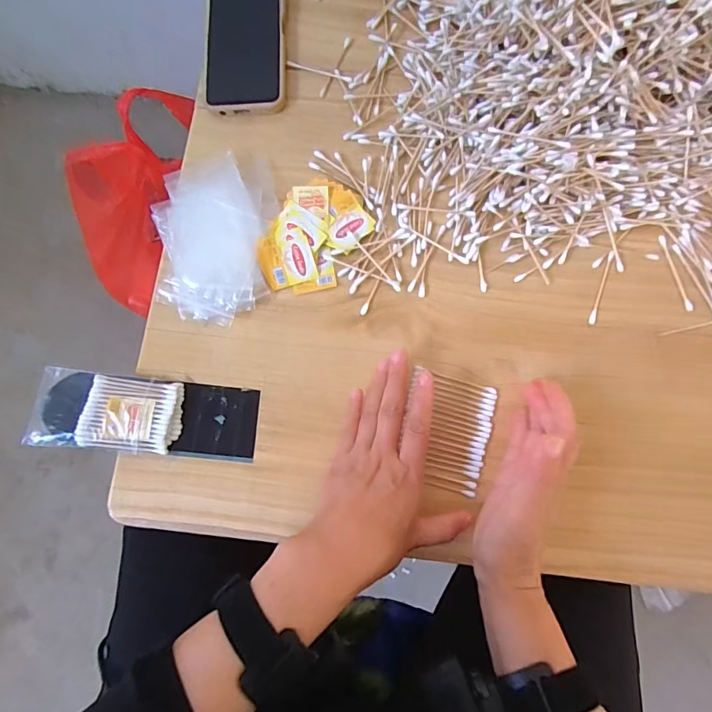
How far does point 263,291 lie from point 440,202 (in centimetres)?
18.3

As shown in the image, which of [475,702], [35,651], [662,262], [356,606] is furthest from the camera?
[35,651]

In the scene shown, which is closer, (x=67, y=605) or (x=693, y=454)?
(x=693, y=454)

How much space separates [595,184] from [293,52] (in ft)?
1.06

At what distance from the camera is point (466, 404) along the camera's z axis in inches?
14.48

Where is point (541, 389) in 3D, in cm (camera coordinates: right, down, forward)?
(14.7, 2.6, 34.7)

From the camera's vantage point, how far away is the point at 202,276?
382 millimetres

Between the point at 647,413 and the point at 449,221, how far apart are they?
0.23 metres

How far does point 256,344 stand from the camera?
1.274 feet

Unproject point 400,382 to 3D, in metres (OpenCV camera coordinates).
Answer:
(0.036, 0.021, 0.351)

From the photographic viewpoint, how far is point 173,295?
1.251ft

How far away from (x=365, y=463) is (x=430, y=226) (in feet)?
0.71

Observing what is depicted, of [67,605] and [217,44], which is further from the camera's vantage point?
[67,605]

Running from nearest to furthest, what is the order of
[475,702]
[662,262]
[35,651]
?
[475,702], [662,262], [35,651]

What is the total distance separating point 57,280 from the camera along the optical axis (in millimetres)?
1020

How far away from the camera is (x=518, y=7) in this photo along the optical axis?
34.7 cm

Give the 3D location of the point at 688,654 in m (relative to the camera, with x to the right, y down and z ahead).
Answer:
(0.596, 0.532, 0.791)

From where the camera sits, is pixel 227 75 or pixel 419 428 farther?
pixel 227 75

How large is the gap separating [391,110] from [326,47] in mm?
104

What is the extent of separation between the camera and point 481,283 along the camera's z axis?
1.269ft

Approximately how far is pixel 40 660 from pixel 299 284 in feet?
3.27

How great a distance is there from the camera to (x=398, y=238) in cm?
39.4

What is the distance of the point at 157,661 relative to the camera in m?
0.24
